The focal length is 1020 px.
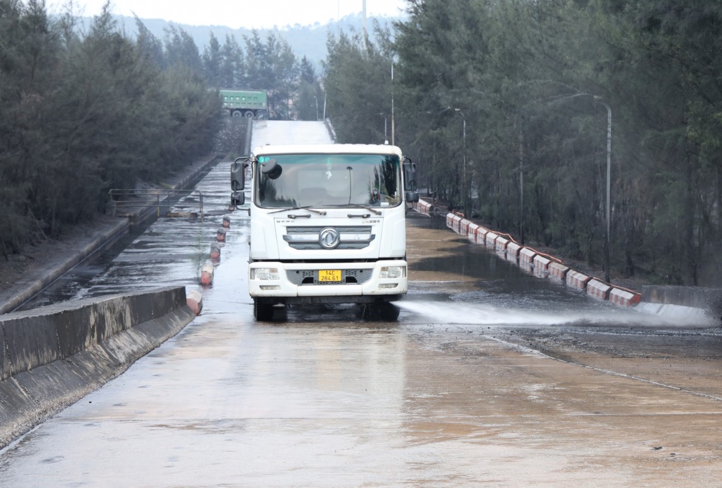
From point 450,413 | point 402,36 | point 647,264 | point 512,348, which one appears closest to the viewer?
point 450,413

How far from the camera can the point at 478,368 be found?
10078mm

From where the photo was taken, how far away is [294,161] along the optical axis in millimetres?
16250

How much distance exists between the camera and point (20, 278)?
3009 cm

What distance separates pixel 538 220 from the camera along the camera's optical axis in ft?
142

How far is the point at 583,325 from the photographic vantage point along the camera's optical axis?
683 inches

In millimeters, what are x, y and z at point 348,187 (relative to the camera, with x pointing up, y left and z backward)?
(893, 206, -16172)

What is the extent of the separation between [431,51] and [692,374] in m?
51.3

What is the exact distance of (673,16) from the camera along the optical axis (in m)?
22.1

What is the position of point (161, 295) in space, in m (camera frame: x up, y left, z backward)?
(-0.77, 2.99, -15.23)

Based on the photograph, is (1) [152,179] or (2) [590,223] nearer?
(2) [590,223]

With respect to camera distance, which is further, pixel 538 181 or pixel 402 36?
pixel 402 36

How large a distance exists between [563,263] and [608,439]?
91.5ft

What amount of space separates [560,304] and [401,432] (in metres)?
17.1

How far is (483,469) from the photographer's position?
5543 millimetres

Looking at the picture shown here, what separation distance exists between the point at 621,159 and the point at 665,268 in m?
3.38

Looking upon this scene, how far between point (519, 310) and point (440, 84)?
38.1 metres

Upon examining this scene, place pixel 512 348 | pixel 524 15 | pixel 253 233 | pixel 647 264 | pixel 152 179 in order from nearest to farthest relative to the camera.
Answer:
pixel 512 348
pixel 253 233
pixel 647 264
pixel 524 15
pixel 152 179

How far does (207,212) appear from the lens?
5738 centimetres

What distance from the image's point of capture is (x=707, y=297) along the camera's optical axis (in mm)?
18266

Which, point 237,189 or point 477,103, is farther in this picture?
point 477,103

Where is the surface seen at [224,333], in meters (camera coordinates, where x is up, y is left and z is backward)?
(-1.31, 1.99, -14.92)

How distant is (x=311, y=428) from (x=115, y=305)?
5.16m
